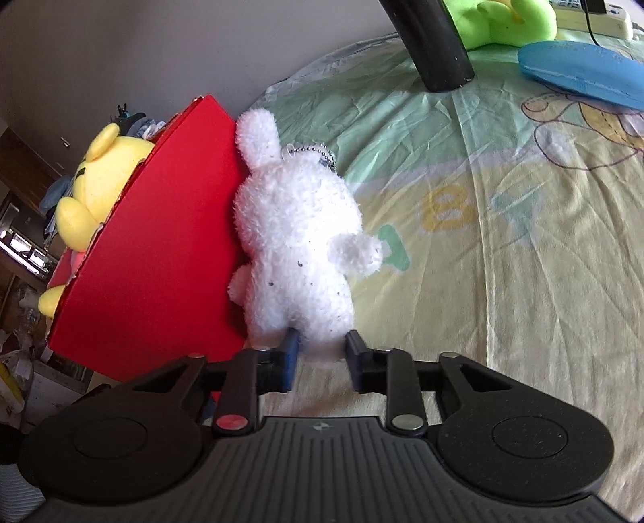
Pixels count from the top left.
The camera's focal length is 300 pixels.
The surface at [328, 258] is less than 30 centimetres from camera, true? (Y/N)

Y

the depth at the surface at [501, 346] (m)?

0.118 metres or so.

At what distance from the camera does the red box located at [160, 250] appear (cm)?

That's 15.6 centimetres.

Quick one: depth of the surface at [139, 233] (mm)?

The camera is 145 millimetres from the surface at [139, 233].

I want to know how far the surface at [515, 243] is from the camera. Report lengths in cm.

Estimated at 13.9 centimetres.

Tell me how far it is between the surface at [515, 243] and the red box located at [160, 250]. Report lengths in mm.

The distance is about 199 millimetres.

